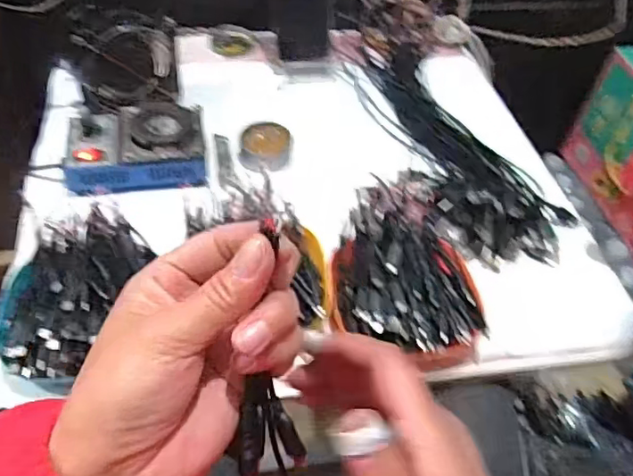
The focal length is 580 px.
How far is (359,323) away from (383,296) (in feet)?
0.105

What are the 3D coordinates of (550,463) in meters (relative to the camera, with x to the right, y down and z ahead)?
(0.333, 0.319, 0.834)

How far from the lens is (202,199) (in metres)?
0.575

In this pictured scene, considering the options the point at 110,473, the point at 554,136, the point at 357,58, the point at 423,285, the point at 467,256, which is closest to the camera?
the point at 110,473

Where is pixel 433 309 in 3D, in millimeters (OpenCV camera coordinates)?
(102, 62, 504)

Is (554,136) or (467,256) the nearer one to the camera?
(467,256)

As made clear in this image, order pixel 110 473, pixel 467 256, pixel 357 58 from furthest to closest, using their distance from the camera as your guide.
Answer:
pixel 357 58, pixel 467 256, pixel 110 473

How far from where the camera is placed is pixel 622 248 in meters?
1.013

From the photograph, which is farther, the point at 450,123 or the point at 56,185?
the point at 450,123

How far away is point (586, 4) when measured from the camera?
92.4 cm

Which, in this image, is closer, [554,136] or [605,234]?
[605,234]

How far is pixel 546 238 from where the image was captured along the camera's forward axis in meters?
0.623

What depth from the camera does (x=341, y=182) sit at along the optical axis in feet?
2.184

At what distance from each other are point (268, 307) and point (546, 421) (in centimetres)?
75.6

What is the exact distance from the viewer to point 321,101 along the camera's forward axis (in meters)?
0.759

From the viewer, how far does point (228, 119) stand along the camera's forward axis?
0.724 meters

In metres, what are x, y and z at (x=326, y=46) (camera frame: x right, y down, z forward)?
(0.014, -0.267, 0.806)

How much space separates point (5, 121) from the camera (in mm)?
966

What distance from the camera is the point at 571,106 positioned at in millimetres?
1121

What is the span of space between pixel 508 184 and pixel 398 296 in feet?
0.712

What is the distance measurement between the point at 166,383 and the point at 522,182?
1.746 feet

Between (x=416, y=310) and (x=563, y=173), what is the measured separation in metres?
0.778

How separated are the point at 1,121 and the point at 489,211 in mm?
815
